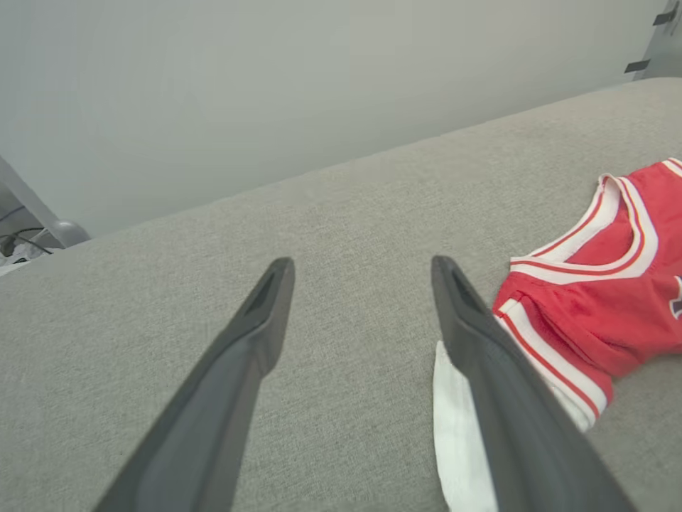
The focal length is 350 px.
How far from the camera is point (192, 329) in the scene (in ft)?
0.880

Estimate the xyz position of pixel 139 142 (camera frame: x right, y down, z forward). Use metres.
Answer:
(-0.306, -0.173, 0.524)

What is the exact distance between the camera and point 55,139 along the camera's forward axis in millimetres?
487

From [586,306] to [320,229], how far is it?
0.700ft

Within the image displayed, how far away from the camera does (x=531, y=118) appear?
1.461 feet

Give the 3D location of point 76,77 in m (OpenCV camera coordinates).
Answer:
(-0.346, -0.234, 0.440)

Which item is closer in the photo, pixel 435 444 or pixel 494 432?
pixel 494 432

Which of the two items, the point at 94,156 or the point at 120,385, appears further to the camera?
the point at 94,156

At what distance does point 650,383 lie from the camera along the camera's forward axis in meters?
0.207

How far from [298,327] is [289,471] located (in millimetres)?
91

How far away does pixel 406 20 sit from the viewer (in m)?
0.499

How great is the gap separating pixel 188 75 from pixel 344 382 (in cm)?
46.8

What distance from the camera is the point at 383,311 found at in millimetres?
259

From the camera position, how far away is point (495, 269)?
0.890ft

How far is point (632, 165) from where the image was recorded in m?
0.343

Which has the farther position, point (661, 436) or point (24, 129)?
point (24, 129)

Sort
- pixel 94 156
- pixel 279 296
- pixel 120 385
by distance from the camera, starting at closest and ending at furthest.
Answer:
1. pixel 279 296
2. pixel 120 385
3. pixel 94 156

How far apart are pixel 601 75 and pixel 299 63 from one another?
2.075 feet

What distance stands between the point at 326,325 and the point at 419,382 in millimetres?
76

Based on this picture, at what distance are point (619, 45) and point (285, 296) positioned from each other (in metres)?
0.895

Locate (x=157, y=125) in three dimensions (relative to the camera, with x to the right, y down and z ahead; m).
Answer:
(-0.273, -0.195, 0.512)

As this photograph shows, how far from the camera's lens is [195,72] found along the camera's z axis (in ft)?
1.557

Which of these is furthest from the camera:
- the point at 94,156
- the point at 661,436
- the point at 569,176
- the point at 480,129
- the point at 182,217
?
the point at 94,156
